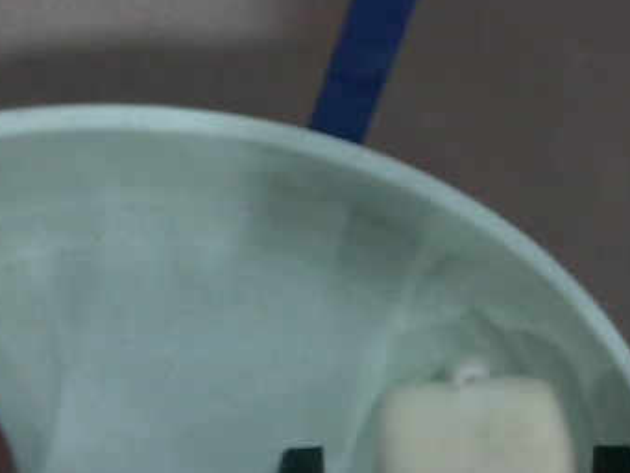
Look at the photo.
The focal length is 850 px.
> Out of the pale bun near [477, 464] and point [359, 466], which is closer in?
the pale bun near [477, 464]
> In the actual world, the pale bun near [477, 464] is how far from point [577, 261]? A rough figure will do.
4 cm
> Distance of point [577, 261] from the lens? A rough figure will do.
16 cm
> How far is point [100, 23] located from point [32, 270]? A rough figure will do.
4 cm
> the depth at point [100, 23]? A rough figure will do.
13 cm
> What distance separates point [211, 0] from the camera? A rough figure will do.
13 cm
